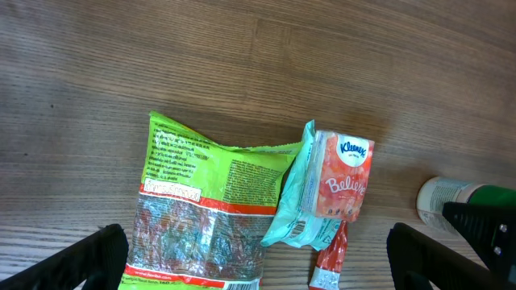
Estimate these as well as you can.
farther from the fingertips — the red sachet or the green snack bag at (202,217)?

red sachet

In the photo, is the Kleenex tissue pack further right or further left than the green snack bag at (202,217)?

right

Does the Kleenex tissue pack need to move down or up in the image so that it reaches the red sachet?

down

